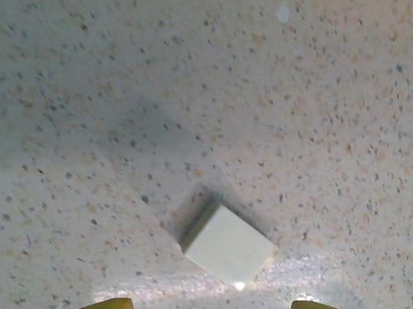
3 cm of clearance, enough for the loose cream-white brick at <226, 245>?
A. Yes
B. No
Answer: B
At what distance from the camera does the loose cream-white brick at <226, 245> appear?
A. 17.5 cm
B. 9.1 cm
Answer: A
